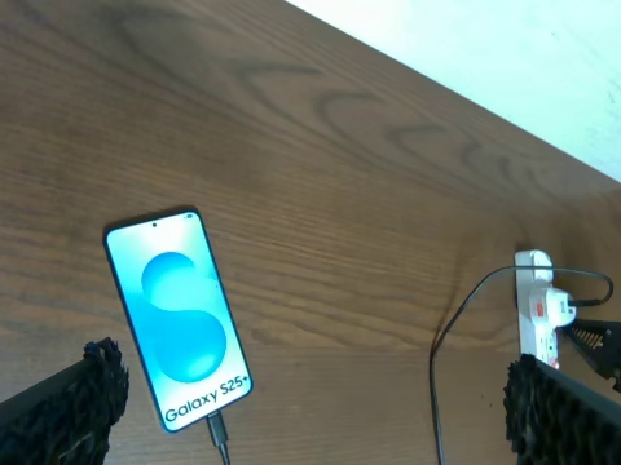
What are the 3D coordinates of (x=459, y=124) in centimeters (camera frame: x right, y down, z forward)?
(20.6, -14.9, 57.5)

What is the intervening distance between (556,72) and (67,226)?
573 mm

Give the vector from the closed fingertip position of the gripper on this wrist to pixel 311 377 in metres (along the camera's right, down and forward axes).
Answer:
(0.000, 0.100, 0.289)

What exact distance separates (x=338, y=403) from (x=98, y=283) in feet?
0.778

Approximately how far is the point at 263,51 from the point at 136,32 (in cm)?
11.9

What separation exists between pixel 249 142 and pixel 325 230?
0.112 m

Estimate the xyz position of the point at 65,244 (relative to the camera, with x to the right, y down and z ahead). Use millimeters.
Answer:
(-171, 9, 294)

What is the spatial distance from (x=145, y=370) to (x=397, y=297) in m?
0.267

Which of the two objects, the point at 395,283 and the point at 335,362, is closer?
the point at 335,362

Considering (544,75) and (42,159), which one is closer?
(42,159)

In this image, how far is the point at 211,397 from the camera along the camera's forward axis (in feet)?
1.062

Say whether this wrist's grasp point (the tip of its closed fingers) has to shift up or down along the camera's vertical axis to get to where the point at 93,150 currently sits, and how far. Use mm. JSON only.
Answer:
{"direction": "up", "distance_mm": 95}

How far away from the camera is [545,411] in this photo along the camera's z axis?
8.3cm

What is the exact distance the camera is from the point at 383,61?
0.508 meters

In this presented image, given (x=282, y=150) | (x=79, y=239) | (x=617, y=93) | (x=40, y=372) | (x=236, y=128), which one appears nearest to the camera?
(x=40, y=372)

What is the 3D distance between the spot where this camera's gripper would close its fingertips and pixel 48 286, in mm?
260

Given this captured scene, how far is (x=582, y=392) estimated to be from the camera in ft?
0.244

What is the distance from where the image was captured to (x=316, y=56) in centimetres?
45.0

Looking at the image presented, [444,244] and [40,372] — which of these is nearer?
[40,372]

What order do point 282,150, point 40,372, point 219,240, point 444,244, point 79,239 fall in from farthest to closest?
1. point 444,244
2. point 282,150
3. point 219,240
4. point 79,239
5. point 40,372

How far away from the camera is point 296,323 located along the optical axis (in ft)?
1.263

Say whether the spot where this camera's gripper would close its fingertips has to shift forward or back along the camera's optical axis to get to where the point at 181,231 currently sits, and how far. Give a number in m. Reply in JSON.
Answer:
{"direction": "forward", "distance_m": 0.237}

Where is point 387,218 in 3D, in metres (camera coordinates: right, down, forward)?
(0.086, -0.015, 0.471)

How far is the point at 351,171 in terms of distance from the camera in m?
0.453

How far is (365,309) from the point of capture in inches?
17.02

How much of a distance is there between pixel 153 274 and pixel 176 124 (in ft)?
0.418

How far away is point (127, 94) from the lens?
0.334m
